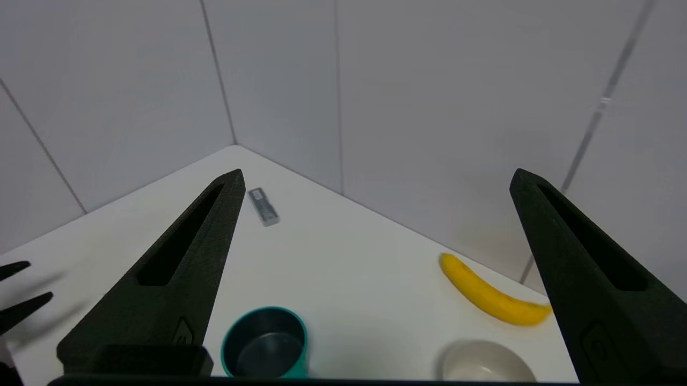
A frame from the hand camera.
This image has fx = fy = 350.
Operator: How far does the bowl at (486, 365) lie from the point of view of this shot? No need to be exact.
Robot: ~48 cm
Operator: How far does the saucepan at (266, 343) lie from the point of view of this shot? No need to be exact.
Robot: ~51 cm
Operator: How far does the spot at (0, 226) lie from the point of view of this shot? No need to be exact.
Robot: ~65 cm
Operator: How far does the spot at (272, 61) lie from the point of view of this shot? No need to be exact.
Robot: ~74 cm
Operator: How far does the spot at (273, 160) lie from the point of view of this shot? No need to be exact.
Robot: ~93 cm
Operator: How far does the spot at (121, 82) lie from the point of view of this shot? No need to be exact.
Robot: ~72 cm
